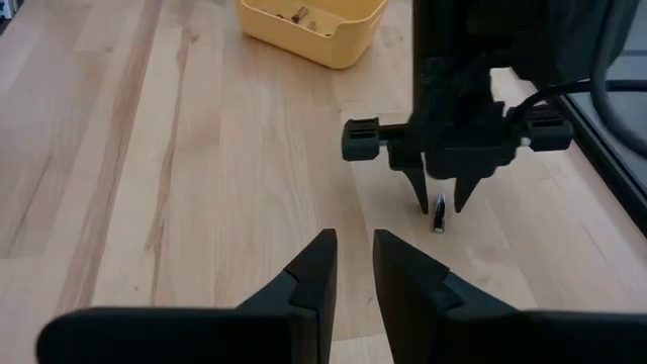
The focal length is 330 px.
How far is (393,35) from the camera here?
0.504m

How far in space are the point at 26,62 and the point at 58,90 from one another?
0.071 m

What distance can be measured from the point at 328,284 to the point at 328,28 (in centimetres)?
49.1

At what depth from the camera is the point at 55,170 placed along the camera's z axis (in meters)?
0.316

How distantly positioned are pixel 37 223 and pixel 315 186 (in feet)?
0.818

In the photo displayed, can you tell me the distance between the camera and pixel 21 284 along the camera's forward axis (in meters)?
0.257

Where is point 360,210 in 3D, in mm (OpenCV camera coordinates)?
(34, 25, 325)

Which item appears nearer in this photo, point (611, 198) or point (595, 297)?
point (595, 297)

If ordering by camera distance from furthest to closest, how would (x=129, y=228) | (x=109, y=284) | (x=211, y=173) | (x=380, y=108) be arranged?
(x=380, y=108), (x=211, y=173), (x=129, y=228), (x=109, y=284)

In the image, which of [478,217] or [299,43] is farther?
[299,43]

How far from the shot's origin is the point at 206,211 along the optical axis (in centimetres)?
30.8

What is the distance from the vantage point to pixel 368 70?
450 millimetres

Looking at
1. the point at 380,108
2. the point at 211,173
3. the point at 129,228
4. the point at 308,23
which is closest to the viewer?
the point at 129,228

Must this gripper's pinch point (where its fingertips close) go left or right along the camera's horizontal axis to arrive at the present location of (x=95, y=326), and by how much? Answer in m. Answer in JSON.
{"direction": "left", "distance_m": 0.036}

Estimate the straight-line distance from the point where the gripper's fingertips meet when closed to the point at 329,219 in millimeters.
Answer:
207

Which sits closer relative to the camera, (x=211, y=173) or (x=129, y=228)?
(x=129, y=228)

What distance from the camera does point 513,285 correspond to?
0.974 ft

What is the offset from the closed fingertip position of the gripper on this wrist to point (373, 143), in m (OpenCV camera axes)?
(0.030, -0.054, 0.170)

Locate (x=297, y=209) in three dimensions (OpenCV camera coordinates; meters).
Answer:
(-0.027, 0.024, 0.319)

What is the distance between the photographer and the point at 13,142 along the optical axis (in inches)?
12.96

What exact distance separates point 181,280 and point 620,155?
487 millimetres

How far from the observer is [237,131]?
0.366 metres

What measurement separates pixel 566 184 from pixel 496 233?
12.2 cm

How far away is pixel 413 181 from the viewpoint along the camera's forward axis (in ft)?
1.001

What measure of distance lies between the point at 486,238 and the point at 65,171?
417mm

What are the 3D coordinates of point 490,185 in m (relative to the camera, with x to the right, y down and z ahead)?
(0.181, 0.000, 0.359)

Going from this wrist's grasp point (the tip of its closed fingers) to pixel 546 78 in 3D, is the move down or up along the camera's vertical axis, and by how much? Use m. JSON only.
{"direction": "up", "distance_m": 0.077}
